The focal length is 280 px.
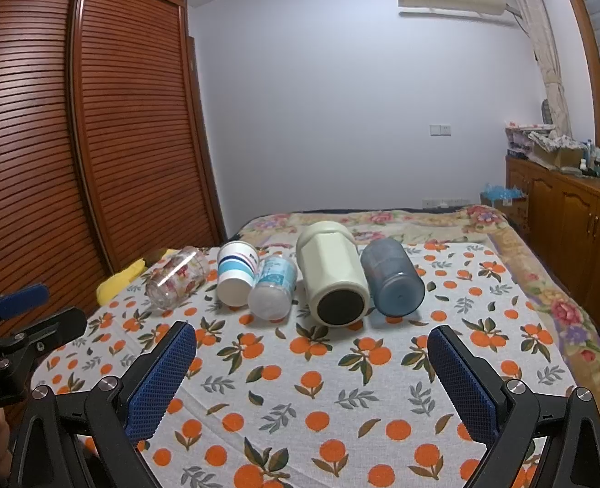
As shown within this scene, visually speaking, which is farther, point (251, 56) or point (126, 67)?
point (251, 56)

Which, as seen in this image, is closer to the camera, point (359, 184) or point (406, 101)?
point (406, 101)

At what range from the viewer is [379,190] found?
7.288 feet

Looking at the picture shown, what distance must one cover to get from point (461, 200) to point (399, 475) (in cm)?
236.6

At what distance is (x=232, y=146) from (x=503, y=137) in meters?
2.36

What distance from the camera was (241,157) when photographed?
7.877 feet

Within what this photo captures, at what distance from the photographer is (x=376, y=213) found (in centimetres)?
150.9

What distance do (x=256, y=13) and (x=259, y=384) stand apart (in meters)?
2.69

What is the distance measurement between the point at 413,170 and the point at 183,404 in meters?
2.25

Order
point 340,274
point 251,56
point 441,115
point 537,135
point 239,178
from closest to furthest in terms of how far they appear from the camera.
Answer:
point 340,274, point 537,135, point 441,115, point 251,56, point 239,178

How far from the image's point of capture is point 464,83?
1.68 meters

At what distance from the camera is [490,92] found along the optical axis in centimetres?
163.2

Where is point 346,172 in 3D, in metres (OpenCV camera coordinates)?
(0.375, -0.588, 2.233)

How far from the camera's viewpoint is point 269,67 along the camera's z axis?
2.02m

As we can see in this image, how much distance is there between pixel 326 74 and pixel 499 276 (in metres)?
2.13

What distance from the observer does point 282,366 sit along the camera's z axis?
0.28 m

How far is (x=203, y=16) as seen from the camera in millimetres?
1907

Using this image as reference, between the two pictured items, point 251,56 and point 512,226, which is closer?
point 512,226

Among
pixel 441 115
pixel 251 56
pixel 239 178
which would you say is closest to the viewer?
pixel 441 115

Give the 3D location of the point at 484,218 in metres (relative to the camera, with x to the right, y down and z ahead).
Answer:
(0.905, -0.124, 1.165)

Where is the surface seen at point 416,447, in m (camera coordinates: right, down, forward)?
(0.090, 0.161, 0.164)

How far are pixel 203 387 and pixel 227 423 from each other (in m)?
0.06

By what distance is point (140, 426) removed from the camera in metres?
0.06
